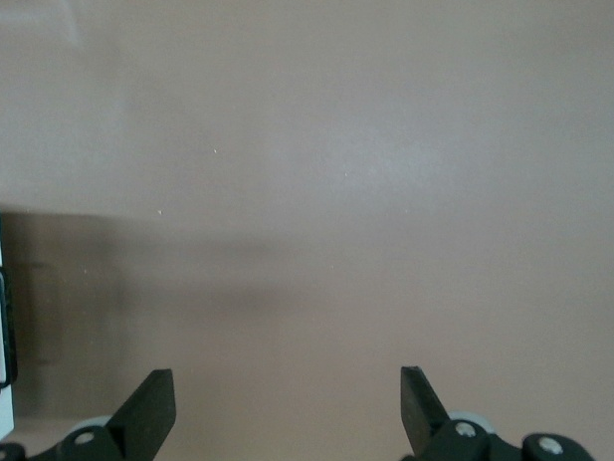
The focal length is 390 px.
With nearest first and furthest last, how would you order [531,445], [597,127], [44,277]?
[531,445] → [597,127] → [44,277]

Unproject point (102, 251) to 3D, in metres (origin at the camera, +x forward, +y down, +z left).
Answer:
(0.640, 0.035, 0.338)

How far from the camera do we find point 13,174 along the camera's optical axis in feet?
2.063

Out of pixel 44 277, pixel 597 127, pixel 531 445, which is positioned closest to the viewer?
pixel 531 445

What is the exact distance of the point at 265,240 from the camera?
632 millimetres

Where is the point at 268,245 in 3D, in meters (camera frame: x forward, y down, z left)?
(0.632, 0.024, 0.063)

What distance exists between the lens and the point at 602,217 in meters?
0.615

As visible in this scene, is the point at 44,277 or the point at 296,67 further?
the point at 44,277

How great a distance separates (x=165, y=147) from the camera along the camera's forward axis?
2.032 feet

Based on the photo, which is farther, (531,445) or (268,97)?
(268,97)

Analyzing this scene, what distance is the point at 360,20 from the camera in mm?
593

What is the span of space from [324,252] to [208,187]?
0.216 meters

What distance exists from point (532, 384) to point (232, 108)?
68.3cm

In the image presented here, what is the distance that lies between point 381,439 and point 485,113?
1.885ft

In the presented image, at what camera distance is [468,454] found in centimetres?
9.3

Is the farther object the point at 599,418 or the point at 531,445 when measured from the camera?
the point at 599,418

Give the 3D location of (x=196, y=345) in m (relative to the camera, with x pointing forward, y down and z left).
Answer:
(0.653, 0.196, 0.187)

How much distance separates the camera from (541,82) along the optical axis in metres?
0.595

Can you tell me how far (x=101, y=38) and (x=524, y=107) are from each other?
2.214 ft

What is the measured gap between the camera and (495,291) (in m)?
0.632

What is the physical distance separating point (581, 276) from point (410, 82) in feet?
1.400

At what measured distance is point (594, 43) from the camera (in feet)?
1.924

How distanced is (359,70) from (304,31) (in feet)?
0.344
